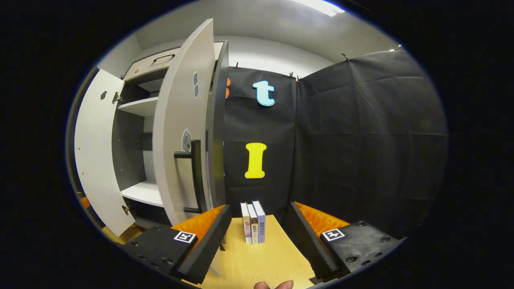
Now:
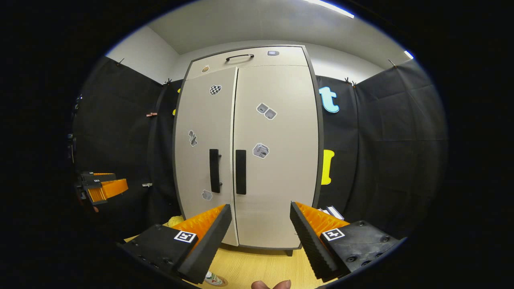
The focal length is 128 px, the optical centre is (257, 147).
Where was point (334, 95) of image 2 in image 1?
[271, 89]
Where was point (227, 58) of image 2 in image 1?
[154, 60]
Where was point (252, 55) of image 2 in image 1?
[173, 55]
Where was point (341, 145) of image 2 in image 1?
[275, 139]
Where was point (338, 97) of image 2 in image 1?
[276, 91]
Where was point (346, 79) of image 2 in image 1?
[290, 74]
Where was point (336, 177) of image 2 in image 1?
[270, 171]
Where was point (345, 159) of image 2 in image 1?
[280, 153]
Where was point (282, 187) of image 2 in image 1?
hidden
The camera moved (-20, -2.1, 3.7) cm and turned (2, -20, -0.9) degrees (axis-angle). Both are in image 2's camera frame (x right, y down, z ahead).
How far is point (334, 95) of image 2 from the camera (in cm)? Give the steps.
In image 1: (271, 89)
Lens distortion: too large to triangulate
Estimated depth ≈ 91.6 cm
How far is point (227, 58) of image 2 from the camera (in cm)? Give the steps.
In image 1: (154, 60)
Lens distortion: too large to triangulate
Estimated depth ≈ 40.2 cm
